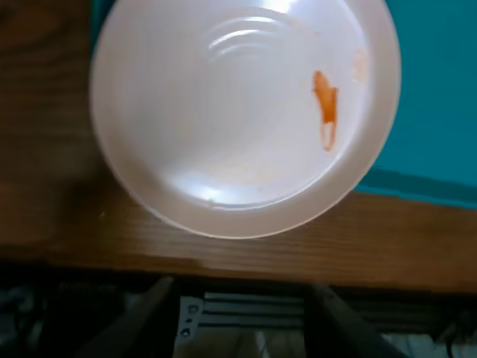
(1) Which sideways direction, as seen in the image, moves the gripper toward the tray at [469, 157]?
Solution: right
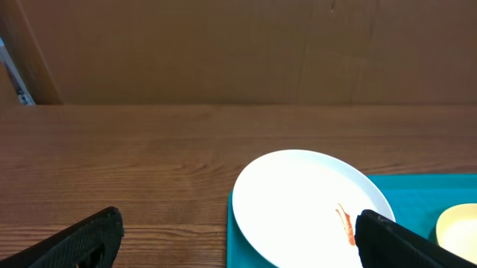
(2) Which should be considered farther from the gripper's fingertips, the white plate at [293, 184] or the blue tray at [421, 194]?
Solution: the blue tray
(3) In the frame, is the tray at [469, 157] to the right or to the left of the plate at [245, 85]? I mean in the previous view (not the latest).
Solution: right
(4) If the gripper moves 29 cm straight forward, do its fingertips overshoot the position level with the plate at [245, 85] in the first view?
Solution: yes
